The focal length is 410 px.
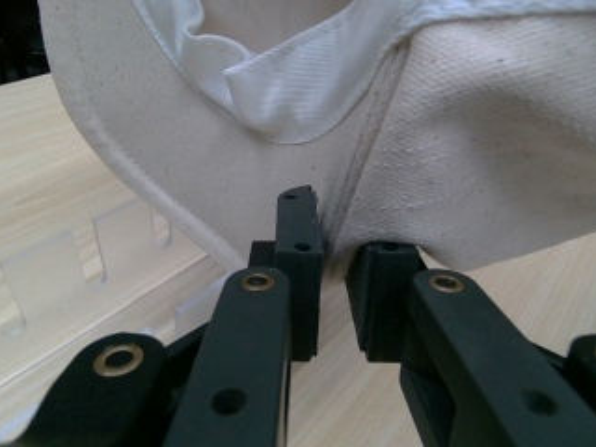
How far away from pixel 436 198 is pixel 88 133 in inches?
4.67

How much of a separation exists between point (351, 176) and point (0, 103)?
1.289ft

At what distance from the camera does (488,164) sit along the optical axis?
8.1cm

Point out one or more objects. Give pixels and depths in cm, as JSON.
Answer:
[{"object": "cloth", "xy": [513, 140], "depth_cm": 7.5}]

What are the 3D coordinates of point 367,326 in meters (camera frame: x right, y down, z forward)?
(0.015, 0.023, 0.089)

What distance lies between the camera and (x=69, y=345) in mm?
205

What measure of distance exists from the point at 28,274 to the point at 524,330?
264mm

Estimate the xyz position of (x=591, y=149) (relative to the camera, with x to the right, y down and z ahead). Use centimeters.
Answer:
(5.3, -1.3, 7.3)

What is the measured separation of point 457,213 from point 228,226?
0.095 meters

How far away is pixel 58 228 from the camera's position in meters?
0.262

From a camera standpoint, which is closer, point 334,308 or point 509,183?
point 509,183

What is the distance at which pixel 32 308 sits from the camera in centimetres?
18.0

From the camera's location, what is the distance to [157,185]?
157 mm

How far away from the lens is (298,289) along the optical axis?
0.083 meters

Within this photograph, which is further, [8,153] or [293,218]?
[8,153]

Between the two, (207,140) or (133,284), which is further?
(133,284)

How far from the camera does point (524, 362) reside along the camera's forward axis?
0.057 m

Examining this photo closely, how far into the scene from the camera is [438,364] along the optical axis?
0.065m
